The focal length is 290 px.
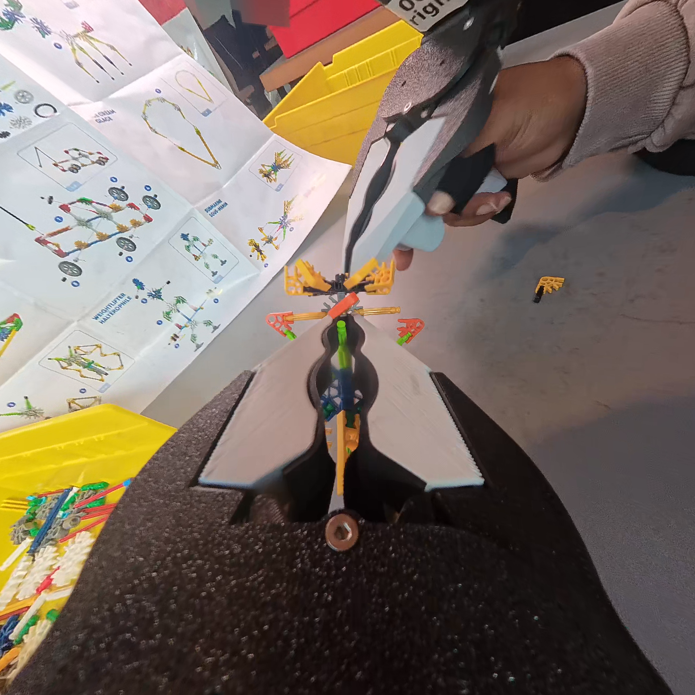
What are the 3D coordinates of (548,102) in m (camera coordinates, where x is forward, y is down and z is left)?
(0.173, -0.146, -0.120)

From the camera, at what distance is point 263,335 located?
1.083 ft

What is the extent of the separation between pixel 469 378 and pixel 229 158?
0.430 meters

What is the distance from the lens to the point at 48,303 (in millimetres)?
300

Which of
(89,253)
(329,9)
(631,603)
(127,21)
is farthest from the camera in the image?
(329,9)

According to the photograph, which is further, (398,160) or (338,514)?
(398,160)

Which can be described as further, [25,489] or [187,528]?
[25,489]

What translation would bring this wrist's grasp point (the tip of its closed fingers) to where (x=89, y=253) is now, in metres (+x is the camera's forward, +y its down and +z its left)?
(0.157, -0.085, 0.274)

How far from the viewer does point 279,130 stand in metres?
0.452

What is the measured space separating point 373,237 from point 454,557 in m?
0.160

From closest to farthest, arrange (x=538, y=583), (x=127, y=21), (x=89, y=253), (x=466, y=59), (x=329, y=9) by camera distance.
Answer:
(x=538, y=583), (x=466, y=59), (x=89, y=253), (x=127, y=21), (x=329, y=9)

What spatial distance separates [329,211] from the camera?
0.426m

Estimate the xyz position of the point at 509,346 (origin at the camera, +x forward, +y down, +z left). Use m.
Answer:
(0.206, 0.000, -0.115)

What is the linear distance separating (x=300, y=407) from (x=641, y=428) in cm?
18.3

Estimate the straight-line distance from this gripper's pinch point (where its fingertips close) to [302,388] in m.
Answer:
0.070

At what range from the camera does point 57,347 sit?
323 mm

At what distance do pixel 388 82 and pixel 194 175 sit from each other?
0.866 ft

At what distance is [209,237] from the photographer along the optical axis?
0.377m

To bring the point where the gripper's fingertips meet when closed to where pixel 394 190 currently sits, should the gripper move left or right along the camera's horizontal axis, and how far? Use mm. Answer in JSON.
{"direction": "right", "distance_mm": 27}

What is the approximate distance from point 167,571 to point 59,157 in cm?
44.0

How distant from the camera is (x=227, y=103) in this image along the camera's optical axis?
408 millimetres

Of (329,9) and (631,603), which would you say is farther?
(329,9)

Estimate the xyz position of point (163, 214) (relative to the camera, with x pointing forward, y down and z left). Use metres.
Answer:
(0.347, -0.159, 0.219)

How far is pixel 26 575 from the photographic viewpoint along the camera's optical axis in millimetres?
259

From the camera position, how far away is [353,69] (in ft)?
1.694

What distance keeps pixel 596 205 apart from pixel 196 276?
1.408 ft

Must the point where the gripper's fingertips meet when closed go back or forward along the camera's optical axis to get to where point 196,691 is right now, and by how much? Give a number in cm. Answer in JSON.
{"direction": "back", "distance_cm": 11.6}
